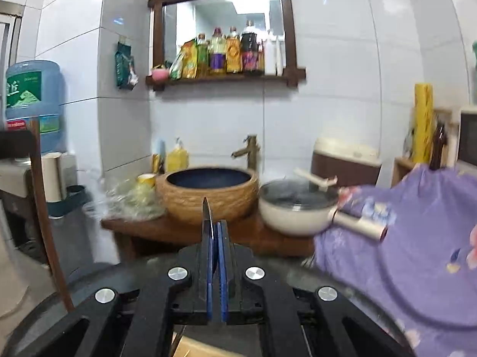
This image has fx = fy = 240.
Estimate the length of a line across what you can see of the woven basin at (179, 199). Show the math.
True size ~ 34.2 cm
Edge pixels: (162, 198), (257, 190)
Size in the image = sqrt((257 - 162)**2 + (198 - 190)**2) = 95 px
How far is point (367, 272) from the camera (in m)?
0.522
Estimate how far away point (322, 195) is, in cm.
70.9
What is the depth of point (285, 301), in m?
0.062
